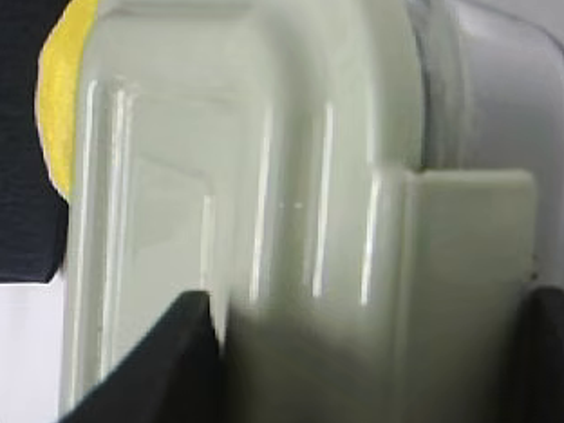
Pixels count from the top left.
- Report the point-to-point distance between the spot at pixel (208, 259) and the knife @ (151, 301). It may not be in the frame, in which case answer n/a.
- n/a
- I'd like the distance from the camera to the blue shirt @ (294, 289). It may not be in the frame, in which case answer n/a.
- n/a
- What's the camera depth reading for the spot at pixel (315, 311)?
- 100 mm
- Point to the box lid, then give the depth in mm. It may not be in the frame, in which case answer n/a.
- (266, 161), 103 mm
